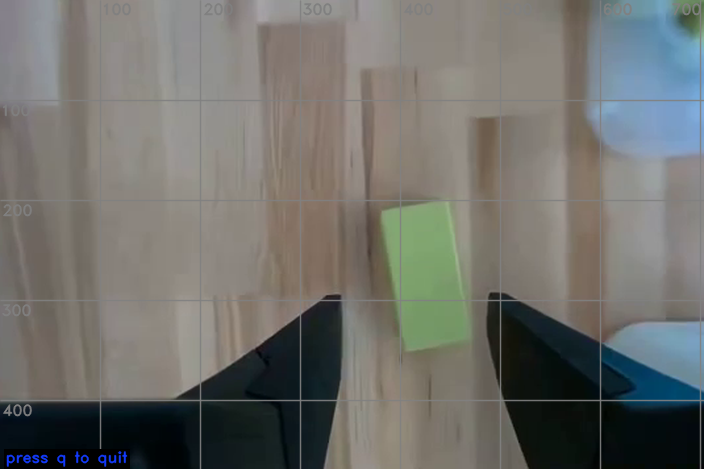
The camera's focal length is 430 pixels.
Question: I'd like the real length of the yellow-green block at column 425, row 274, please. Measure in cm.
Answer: 6.1

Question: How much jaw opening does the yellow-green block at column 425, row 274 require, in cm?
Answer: 2.9

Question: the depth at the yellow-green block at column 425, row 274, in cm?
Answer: 18.0

